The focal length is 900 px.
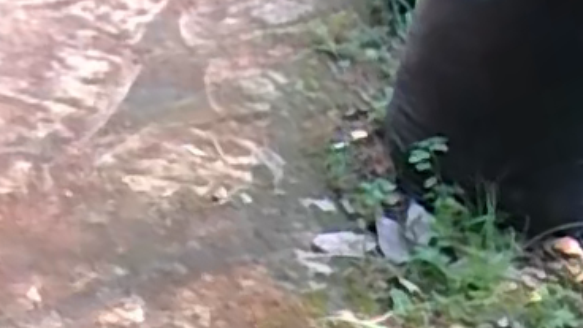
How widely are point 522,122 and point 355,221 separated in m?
0.224

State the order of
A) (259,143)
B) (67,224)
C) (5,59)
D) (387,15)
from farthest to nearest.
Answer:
(387,15), (5,59), (259,143), (67,224)

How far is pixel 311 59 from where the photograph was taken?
1.525m

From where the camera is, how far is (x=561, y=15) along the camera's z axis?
1.019 m

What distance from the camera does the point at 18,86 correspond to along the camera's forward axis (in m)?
1.284

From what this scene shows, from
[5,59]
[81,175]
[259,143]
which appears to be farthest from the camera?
[5,59]

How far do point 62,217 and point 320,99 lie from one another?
1.723 feet

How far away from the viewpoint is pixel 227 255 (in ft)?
3.202

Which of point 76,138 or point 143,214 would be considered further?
point 76,138

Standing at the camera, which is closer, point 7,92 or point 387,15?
point 7,92

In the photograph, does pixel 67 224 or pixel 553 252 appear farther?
pixel 553 252

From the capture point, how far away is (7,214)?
98.9cm

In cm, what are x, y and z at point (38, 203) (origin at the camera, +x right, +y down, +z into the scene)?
(-29.5, 4.7, 102.6)

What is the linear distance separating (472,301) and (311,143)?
0.351 m

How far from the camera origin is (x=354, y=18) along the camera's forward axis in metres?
1.674

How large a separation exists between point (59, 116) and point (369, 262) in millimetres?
478

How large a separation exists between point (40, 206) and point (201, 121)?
315 millimetres

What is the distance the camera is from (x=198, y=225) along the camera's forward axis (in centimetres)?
101.6

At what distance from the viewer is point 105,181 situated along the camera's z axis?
1082 mm

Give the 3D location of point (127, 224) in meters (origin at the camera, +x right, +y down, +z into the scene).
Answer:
(-0.185, 0.068, 1.005)

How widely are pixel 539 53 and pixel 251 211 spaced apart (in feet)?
1.212

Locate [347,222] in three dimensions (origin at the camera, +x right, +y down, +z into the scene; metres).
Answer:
(0.066, 0.071, 1.108)

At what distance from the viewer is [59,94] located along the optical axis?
1274 millimetres
